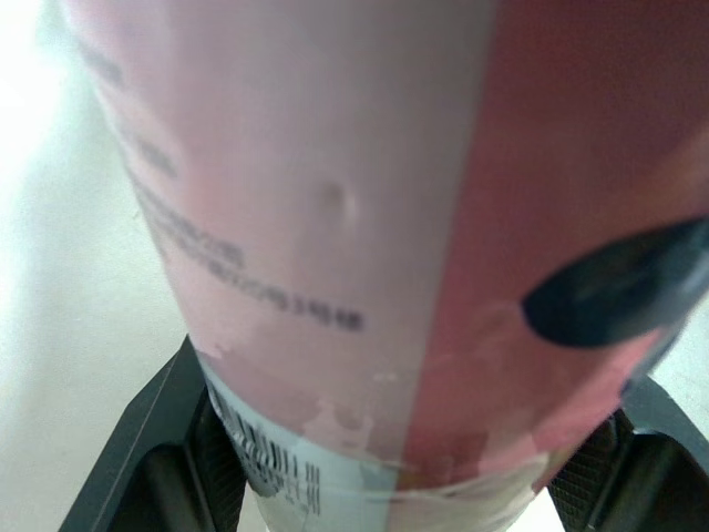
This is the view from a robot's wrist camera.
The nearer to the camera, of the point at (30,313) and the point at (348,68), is the point at (348,68).
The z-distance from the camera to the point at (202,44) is 1.5 inches.
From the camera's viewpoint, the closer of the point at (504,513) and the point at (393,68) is the point at (393,68).
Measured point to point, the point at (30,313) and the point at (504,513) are 5.5 inches apart.
